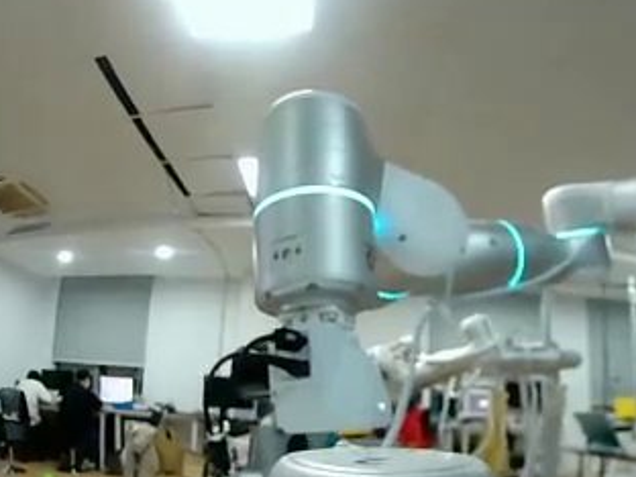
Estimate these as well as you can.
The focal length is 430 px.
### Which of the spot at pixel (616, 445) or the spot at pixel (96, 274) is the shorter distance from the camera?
spot at pixel (616, 445)

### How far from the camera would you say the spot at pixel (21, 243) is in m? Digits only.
4.15

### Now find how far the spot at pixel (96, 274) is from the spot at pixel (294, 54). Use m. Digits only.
3.98

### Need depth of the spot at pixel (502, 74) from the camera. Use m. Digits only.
2.10

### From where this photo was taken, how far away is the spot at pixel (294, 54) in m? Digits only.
2.16

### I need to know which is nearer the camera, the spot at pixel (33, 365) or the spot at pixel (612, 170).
spot at pixel (612, 170)

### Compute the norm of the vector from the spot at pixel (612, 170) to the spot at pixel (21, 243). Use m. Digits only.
5.72

